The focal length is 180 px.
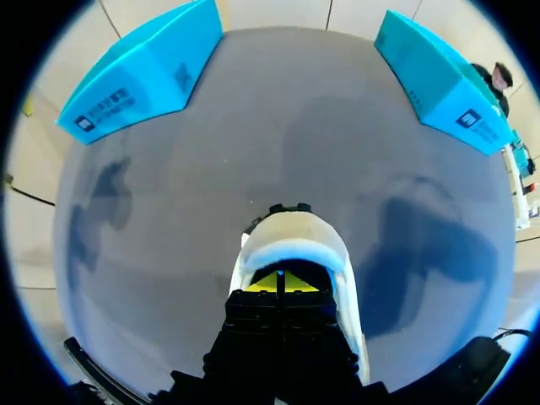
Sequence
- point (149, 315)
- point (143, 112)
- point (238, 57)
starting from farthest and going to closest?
1. point (238, 57)
2. point (143, 112)
3. point (149, 315)

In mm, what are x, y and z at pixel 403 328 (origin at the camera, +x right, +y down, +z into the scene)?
(174, 173, 163)

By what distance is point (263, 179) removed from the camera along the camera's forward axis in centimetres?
20.0

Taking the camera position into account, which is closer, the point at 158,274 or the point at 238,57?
the point at 158,274

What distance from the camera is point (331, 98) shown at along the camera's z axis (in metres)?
0.226

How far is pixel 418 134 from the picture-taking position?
219mm

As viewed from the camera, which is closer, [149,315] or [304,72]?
[149,315]

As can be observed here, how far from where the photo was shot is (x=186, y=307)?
0.169 metres

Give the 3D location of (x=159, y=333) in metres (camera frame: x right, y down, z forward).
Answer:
(-0.172, 0.178, 0.158)

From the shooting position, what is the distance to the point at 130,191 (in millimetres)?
197

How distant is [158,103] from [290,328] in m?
0.320

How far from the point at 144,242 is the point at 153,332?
0.138 m

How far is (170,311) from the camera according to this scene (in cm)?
16.7

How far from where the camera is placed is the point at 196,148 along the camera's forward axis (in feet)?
0.682

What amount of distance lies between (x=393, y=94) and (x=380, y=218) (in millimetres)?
251

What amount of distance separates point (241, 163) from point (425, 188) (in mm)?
264

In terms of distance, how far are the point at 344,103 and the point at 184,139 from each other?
0.242 m

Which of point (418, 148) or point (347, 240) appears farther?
point (418, 148)

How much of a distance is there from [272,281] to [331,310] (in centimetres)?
3.7

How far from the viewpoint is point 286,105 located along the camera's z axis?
0.726ft

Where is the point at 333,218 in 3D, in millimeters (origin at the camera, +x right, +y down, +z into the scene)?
(58, 12, 192)

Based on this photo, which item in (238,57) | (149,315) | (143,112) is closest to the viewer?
(149,315)

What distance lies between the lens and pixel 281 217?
8.9 centimetres
